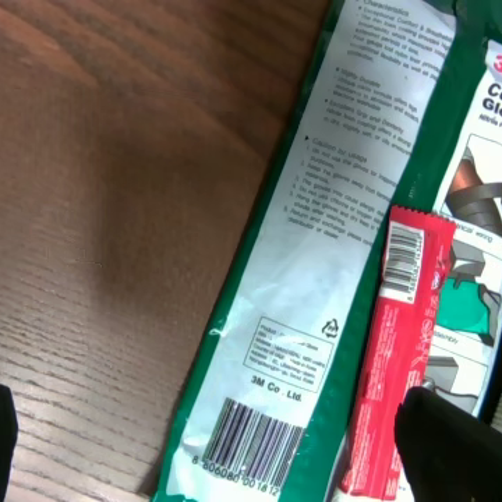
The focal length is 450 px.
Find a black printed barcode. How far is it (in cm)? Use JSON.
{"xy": [253, 444], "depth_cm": 19.2}
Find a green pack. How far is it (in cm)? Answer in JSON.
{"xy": [445, 99], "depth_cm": 20.0}
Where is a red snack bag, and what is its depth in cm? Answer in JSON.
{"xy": [420, 232], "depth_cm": 19.6}
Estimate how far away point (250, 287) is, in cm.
19.4
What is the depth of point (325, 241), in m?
0.19
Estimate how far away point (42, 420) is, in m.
0.19
